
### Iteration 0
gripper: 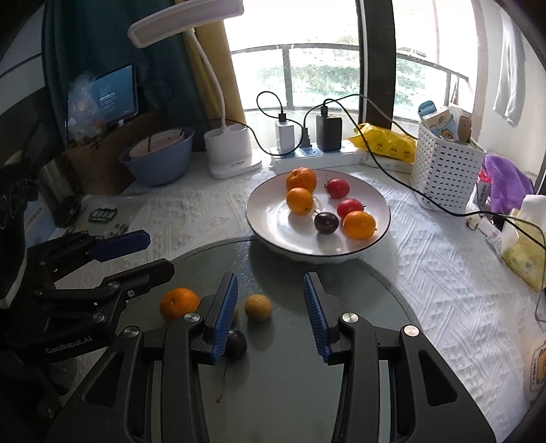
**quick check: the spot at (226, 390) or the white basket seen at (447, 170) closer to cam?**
The spot at (226, 390).

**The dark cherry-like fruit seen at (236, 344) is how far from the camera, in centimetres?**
14.3 centimetres.


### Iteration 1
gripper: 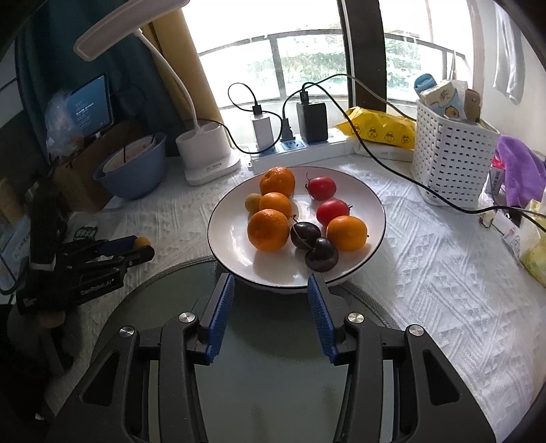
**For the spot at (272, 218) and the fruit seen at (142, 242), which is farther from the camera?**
The fruit seen at (142, 242).

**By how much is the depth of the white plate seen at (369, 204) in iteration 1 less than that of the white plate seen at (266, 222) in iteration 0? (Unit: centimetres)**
6.0 centimetres.


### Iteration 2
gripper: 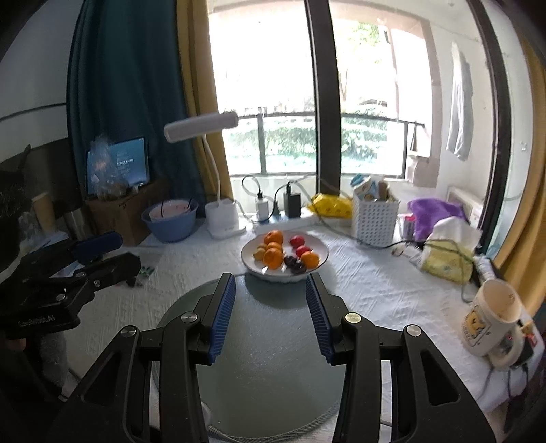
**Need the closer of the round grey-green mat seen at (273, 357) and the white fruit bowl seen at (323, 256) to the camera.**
The round grey-green mat.

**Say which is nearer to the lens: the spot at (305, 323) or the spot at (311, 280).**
The spot at (311, 280).

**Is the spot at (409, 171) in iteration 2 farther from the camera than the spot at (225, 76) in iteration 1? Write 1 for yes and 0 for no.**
1

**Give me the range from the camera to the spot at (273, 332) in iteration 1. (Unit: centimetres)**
15.1 centimetres.

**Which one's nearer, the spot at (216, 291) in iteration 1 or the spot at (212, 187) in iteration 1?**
The spot at (216, 291) in iteration 1.

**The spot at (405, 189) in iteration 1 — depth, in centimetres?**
24.2 centimetres.

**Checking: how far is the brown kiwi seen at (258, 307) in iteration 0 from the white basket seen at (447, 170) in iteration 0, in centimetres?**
29.7 centimetres.

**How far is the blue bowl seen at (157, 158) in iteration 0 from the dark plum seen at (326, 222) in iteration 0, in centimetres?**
30.1 centimetres.

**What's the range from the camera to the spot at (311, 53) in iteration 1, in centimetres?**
128.9 centimetres.

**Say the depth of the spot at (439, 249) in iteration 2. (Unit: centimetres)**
32.1 centimetres.

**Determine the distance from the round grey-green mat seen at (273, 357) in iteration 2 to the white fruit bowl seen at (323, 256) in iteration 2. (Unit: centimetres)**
22.3 centimetres.

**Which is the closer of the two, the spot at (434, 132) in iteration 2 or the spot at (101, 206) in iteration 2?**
The spot at (101, 206) in iteration 2.

